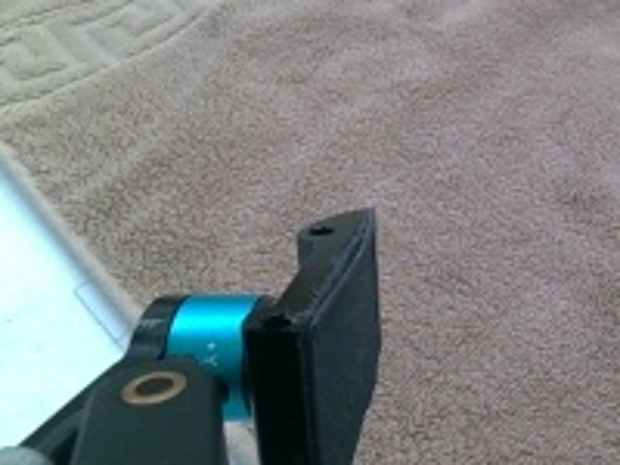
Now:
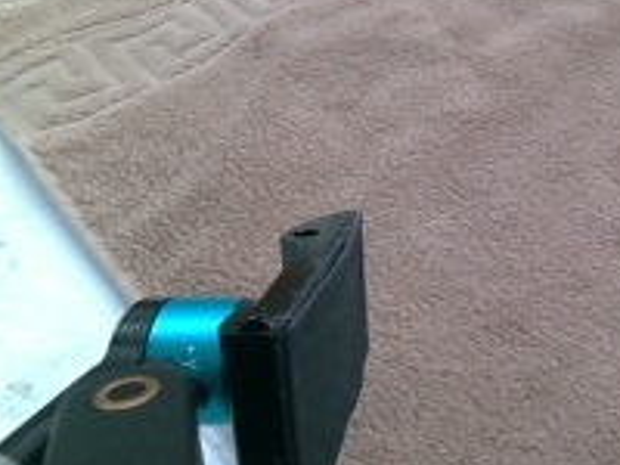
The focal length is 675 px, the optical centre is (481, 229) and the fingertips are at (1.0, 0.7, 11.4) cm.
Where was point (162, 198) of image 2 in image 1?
[117, 167]
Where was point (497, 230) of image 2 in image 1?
[441, 190]
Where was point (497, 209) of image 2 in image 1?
[442, 170]
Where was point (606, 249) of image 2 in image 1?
[546, 205]
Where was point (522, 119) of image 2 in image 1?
[469, 88]
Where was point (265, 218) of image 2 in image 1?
[215, 182]
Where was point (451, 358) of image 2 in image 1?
[391, 307]
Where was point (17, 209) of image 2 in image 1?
out of view
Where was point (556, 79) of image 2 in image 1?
[505, 50]
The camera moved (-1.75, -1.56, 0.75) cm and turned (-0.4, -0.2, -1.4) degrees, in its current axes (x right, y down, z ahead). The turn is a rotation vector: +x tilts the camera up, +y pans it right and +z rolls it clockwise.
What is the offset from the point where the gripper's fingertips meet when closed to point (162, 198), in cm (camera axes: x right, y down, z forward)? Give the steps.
In image 1: (117, 167)
Lens distortion: small
Without the rotation = (117, 167) rotated by (0.4, 0.2, 1.4) degrees = (121, 154)
Disparity in y = 154 − 198 = -44 px
Pixels from centre = 154 − 229 = -75 px
Depth = (focal length × move down − pixels from centre × move ahead) / disparity = (675 × (-1.56) − (-75) × 0.75) / (-44) = (-1053 − (-56.25)) / (-44) = -996.75 / (-44) = 22.7 cm
Right of the camera = (x − centre x) × depth / focal length = (162 − 481) × 22.7 / 675 = -10.7 cm
Down from the camera = (y − centre y) × depth / focal length = (198 − 229) × 22.7 / 675 = -1.0 cm
Offset = (right, down, depth) − fingertips = (-10.7, -1.0, 22.7) − (1.0, 0.7, 11.4) = (-11.7, -1.7, 11.3) cm
If I closed now, would that point be between the fingertips? no
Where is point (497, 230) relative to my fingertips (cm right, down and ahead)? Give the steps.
In image 1: (441, 190)
Lens distortion: small
Without the rotation = (441, 190) rotated by (0.4, 0.2, 1.4) degrees = (444, 184)
Disparity in x = 444 − 497 = -53 px
Pixels from centre = 444 − 481 = -37 px
Depth = (focal length × move right − pixels from centre × move ahead) / disparity = (675 × (-1.75) − (-37) × 0.75) / (-53) = (-1181.25 − (-27.75)) / (-53) = -1153.5 / (-53) = 21.8 cm
Right of the camera = (x − centre x) × depth / focal length = (497 − 481) × 21.8 / 675 = 0.5 cm
Down from the camera = (y − centre y) × depth / focal length = (230 − 229) × 21.8 / 675 = 0.0 cm
Offset = (right, down, depth) − fingertips = (0.5, 0.0, 21.8) − (1.0, 0.7, 11.4) = (-0.5, -0.7, 10.4) cm
If I closed now, would that point be between the fingertips? no
